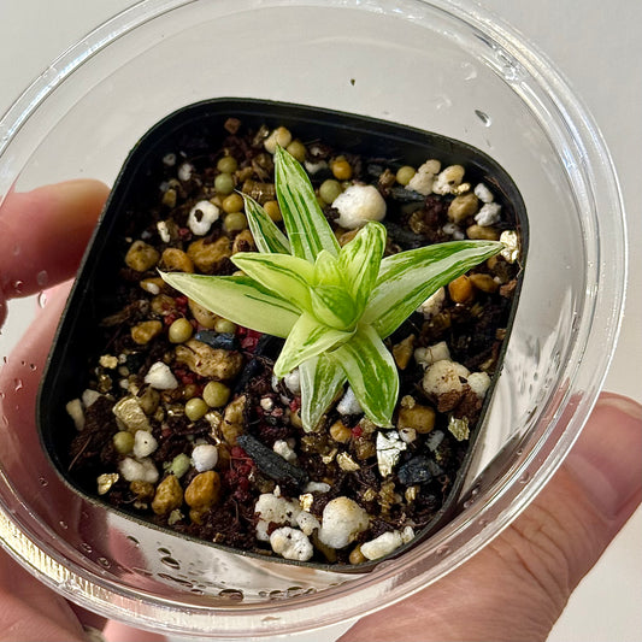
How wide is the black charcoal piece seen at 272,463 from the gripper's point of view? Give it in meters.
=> 0.003
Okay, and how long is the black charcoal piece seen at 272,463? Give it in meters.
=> 0.011
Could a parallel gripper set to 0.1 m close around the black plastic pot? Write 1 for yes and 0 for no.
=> 1
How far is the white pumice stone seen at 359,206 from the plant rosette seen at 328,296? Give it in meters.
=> 0.034
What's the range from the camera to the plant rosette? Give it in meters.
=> 0.141
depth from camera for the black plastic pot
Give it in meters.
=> 0.176
